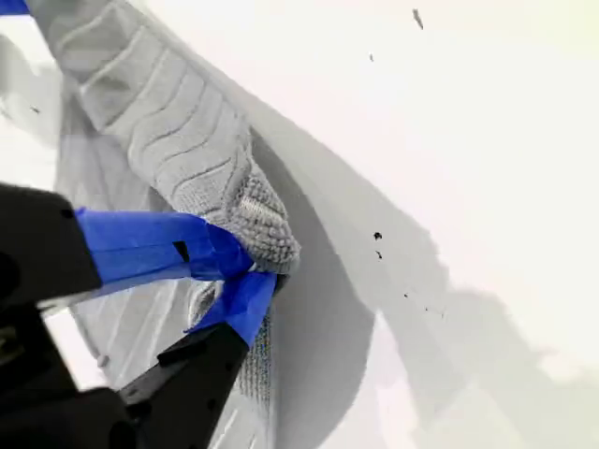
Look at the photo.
What depth would a depth sensor at the camera report for the point at 488,131 (centimetres)?
about 13.0 centimetres
What's the camera's distance to the point at 480,147 (centimetres)?
about 13.2 centimetres
What is the depth value of the point at 478,138 (centimetres)?
about 13.2 centimetres
how far apart the point at 480,147 and the point at 478,138
I need it in centimetres.
about 0.3 centimetres
